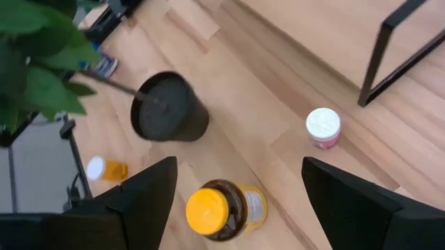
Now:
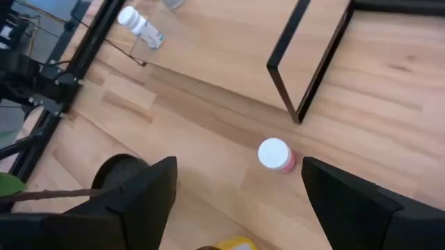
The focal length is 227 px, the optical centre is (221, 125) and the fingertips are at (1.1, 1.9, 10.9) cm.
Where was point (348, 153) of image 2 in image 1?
[394, 153]
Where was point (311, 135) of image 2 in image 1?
[365, 122]
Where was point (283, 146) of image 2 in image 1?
[336, 120]
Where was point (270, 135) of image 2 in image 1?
[321, 105]
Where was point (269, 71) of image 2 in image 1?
[381, 30]
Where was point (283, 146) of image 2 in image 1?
[336, 120]
